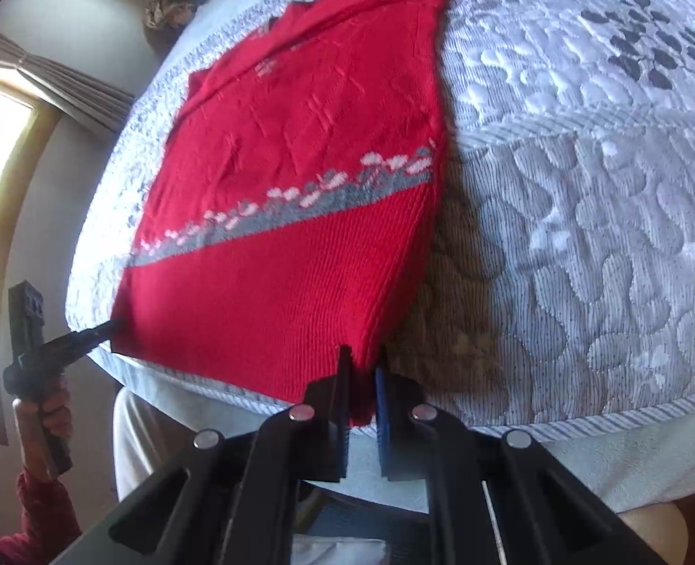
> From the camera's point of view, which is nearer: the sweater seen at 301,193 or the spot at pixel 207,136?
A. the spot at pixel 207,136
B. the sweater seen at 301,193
B.
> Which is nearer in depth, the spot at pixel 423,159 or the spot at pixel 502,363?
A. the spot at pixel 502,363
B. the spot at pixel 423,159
A.
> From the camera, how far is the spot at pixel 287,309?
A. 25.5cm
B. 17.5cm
B.
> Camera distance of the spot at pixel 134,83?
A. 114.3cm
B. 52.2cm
A.
